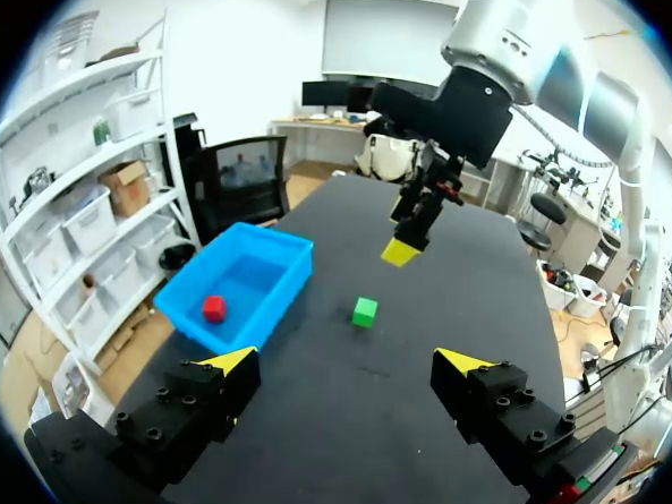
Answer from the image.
Tell me if the point at column 251, row 212 is beyond 300 centimetres from the camera.
a: Yes
b: No
Answer: b
Report the depth value at the point at column 237, row 208.
a: 174.4 centimetres
b: 120.4 centimetres
Answer: b
Measure the point at column 251, row 141 to the point at column 203, row 364, straight line.
a: 368.0 centimetres
b: 108.9 centimetres
c: 200.2 centimetres
Answer: b
Determine whether the point at column 537, row 155 or the point at column 230, row 331 is closer to the camera.
a: the point at column 230, row 331
b: the point at column 537, row 155
Answer: a
